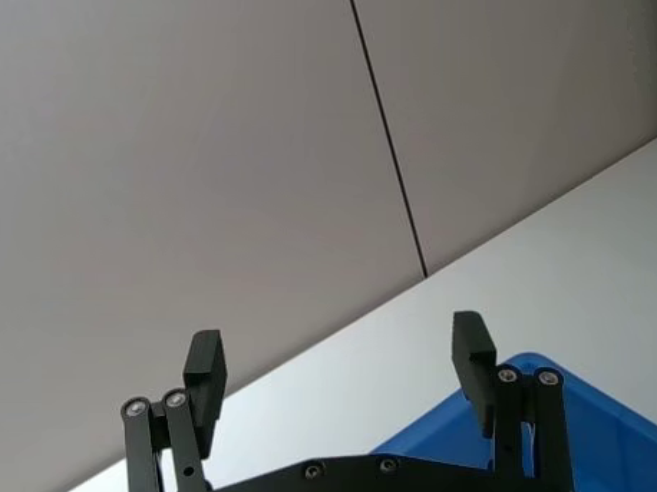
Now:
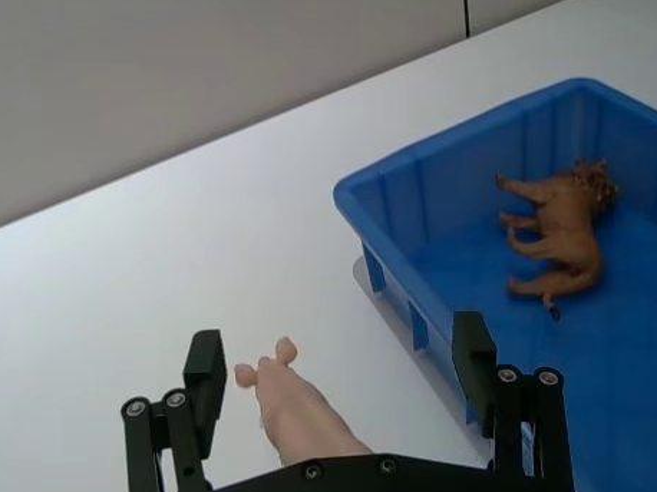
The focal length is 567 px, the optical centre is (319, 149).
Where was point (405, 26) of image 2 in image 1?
[364, 277]
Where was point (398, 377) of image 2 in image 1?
out of view
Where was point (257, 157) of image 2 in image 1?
[229, 443]
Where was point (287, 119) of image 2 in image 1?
[258, 391]
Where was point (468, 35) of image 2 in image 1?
[425, 274]
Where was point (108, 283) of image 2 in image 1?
out of view
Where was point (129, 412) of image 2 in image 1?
on the gripper
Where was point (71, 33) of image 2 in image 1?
[38, 342]
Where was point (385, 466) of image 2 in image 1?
on the gripper
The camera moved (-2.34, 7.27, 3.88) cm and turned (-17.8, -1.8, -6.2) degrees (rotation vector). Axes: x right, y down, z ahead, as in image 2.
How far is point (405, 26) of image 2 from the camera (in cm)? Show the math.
Same point in image 1: (364, 277)
Lens distortion: small
With the camera's turn undone = (364, 277) rotated by (17.8, 1.8, 6.2) degrees = (377, 104)
Disparity in y = 104 − 26 = 78 px
Pixels from centre = 104 − 149 = -45 px
Depth = (focal length × move down − pixels from centre × move ahead) ÷ disparity = (567 × 7.27 − (-45) × 3.88) ÷ 78 = (4122.09 − (-174.6)) ÷ 78 = 4296.69 ÷ 78 = 55.1 cm
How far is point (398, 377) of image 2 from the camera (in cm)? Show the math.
Same point in image 1: out of view, so can't triangulate
Depth by eye ≈ 28.4 cm
